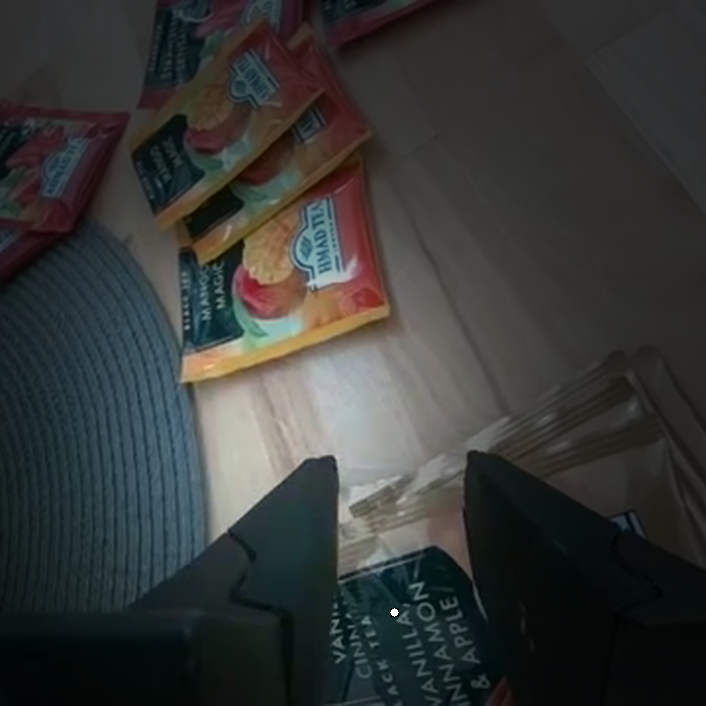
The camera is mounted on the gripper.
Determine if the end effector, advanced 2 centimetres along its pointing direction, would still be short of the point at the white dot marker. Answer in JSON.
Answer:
{"estimate": true}
